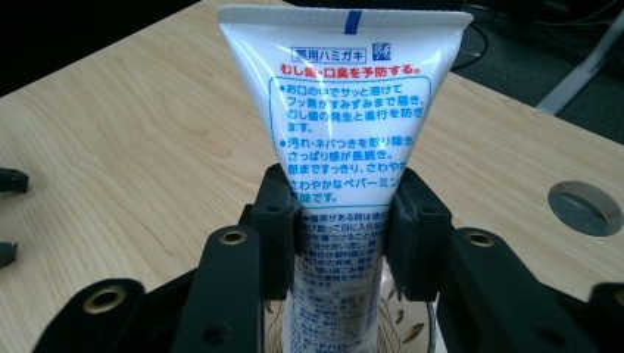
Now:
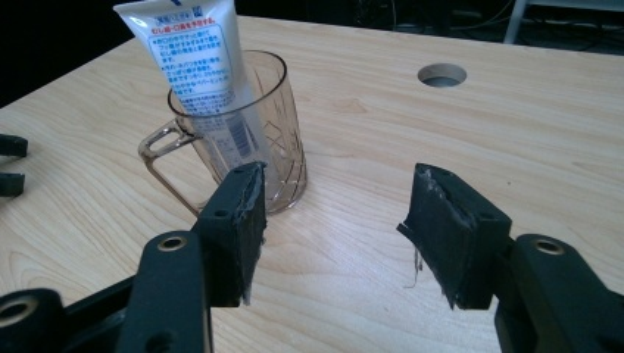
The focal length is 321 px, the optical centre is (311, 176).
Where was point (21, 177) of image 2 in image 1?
[12, 247]
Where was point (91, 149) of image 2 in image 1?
[105, 204]
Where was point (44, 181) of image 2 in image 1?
[43, 247]
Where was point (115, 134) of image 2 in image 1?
[136, 186]
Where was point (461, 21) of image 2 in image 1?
[542, 13]
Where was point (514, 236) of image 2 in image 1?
out of view
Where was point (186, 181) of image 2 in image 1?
hidden
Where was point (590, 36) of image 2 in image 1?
out of view
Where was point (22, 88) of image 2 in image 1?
[37, 53]
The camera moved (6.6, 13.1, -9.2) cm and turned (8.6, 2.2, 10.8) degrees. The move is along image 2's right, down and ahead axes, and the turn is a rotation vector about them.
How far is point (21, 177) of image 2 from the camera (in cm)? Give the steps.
In image 1: (12, 247)
Lens distortion: small
Without the rotation = (12, 247) rotated by (-8.6, -2.2, -10.8) degrees = (-6, 366)
Disparity in y = 366 - 177 = 189 px
Pixels from centre = 366 - 176 = 190 px
Depth = (focal length × move down - pixels from centre × move ahead) / disparity = (321 × 13.1 - 190 × (-9.2)) / 189 = (4205.1 - (-1748)) / 189 = 5953.1 / 189 = 31.5 cm
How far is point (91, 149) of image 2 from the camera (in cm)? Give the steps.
In image 1: (105, 204)
Lens distortion: small
Without the rotation = (105, 204) rotated by (-8.6, -2.2, -10.8) degrees = (94, 297)
Disparity in y = 297 - 149 = 148 px
Pixels from centre = 297 - 176 = 121 px
Depth = (focal length × move down - pixels from centre × move ahead) / disparity = (321 × 13.1 - 121 × (-9.2)) / 148 = (4205.1 - (-1113.2)) / 148 = 5318.3 / 148 = 35.9 cm
